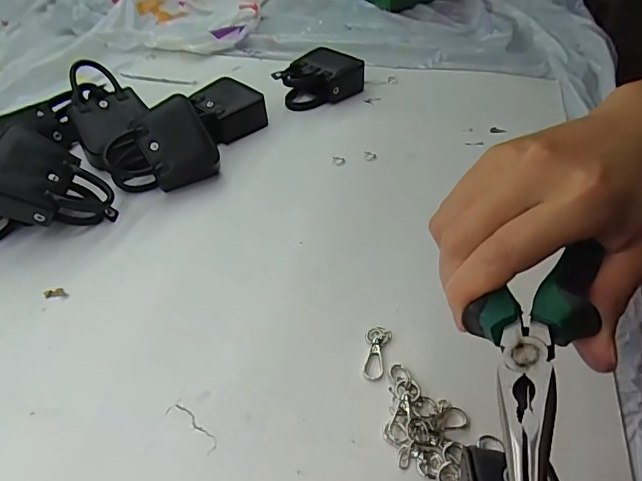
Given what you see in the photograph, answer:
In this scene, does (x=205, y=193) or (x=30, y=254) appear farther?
(x=205, y=193)

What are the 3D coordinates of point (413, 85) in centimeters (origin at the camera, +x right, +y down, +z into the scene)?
(11.8, -19.7, 60.6)

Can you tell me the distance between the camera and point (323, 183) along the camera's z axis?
461 mm

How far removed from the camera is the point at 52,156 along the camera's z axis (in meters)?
0.41

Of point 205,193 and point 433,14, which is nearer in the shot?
point 205,193

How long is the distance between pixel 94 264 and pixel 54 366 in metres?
0.10

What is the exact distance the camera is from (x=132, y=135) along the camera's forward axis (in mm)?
437

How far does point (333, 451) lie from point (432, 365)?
8.3cm

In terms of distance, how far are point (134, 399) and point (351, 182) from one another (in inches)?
10.67

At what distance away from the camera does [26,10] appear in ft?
2.62

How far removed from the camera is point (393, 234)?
406mm

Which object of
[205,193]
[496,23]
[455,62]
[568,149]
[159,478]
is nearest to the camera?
[568,149]

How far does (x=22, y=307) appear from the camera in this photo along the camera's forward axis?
1.194 feet

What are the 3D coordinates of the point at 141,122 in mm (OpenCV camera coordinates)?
(-165, -108, 437)

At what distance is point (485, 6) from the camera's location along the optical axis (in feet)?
2.47

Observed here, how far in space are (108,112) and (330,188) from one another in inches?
9.31

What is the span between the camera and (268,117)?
1.762 feet

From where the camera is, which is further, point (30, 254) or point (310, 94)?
point (310, 94)

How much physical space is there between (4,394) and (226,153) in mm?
289

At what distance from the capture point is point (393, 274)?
373 mm

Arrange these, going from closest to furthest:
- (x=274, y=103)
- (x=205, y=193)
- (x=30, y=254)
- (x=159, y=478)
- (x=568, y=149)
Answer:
1. (x=568, y=149)
2. (x=159, y=478)
3. (x=30, y=254)
4. (x=205, y=193)
5. (x=274, y=103)

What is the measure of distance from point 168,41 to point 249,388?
21.24 inches

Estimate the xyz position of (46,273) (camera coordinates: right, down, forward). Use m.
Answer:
(-0.221, 0.027, 0.384)
